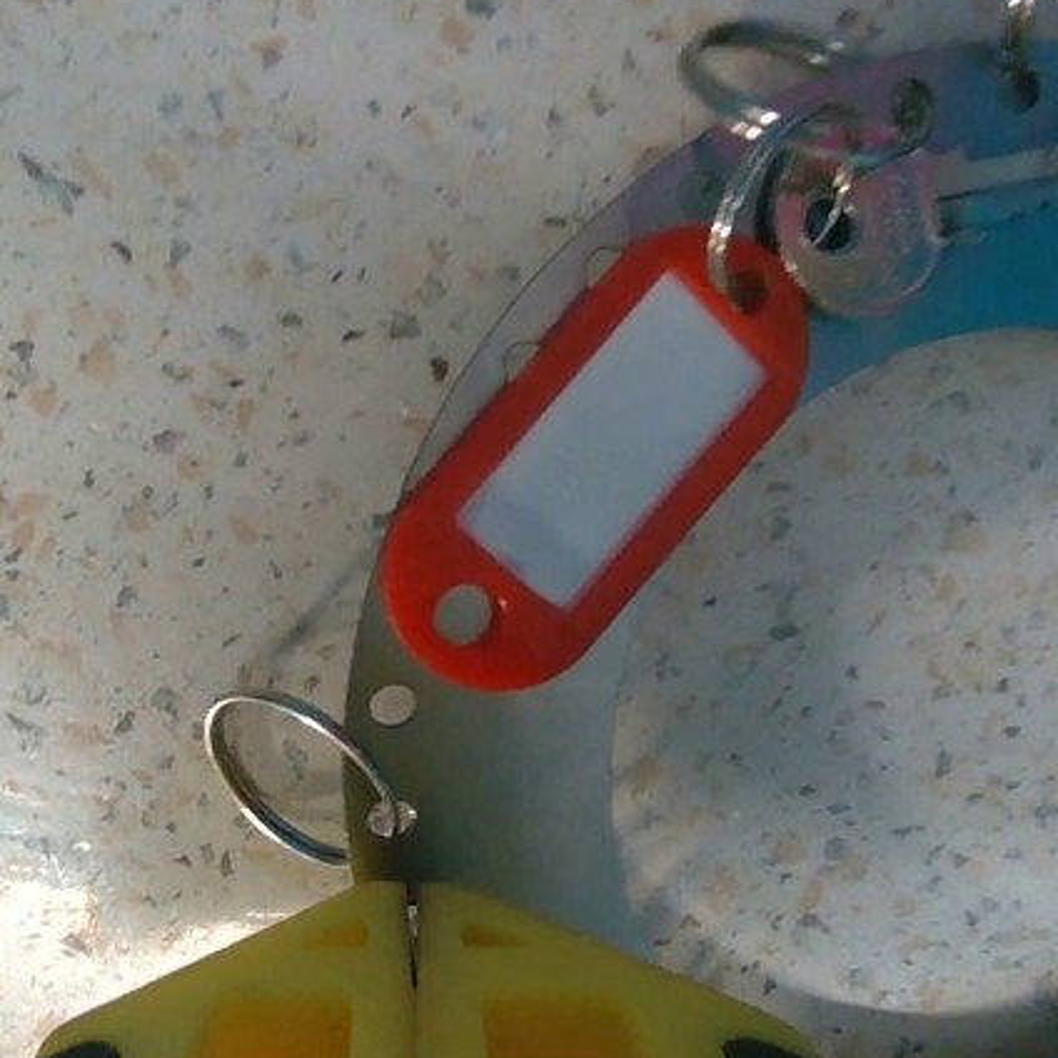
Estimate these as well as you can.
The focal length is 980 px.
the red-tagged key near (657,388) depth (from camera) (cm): 9
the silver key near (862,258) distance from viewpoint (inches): 4
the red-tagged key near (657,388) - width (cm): 2
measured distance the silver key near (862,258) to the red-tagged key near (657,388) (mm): 26
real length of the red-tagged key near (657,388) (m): 0.05
